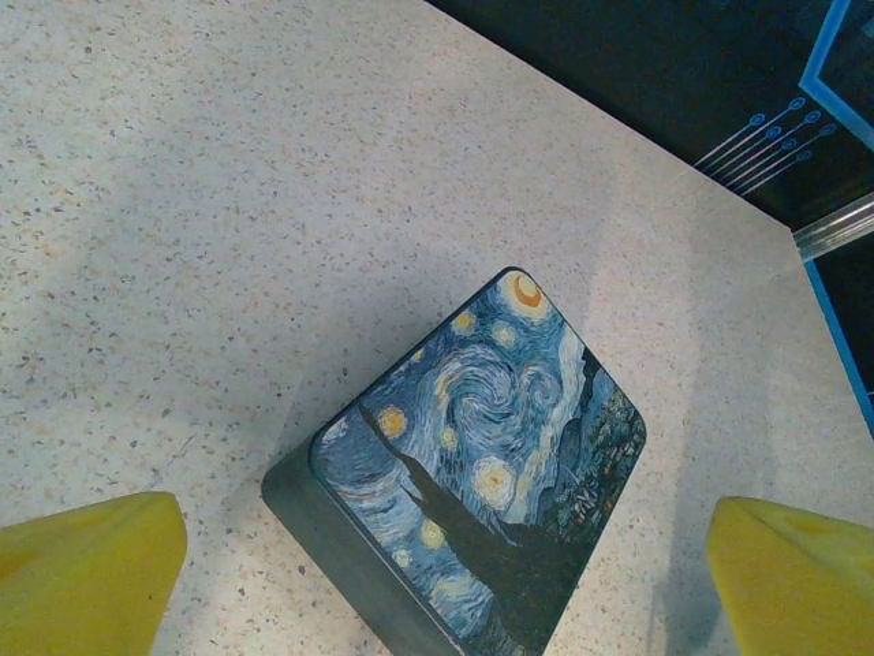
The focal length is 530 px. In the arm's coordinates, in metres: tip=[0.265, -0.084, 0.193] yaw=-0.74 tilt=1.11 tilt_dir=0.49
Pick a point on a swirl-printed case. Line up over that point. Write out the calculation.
Swirl-printed case: pixel (474, 472)
Where the gripper would land: (211, 586)
Error right in the picture ≈ 0.085 m
Error up in the picture ≈ 0.046 m
Picture right, in the arm's axes = (cos(yaw), sin(yaw)) = (cos(-0.74), sin(-0.74)) = (0.738, -0.674)
Picture up, in the arm's axes = (-sin(yaw), cos(yaw)) = (0.674, 0.738)
Move = error right × picture right + error up × picture up = 0.085 × (0.738, -0.674) + 0.046 × (0.674, 0.738) = (0.094, -0.023) m
New position = tip + move = (0.265, -0.084) + (0.094, -0.023) = (0.359, -0.107) m
Length of the move = √(0.094² + (-0.023)²) = 0.097 m
Already lined up (within 0.02 m)? 0.097 ≥ 0.02, so no
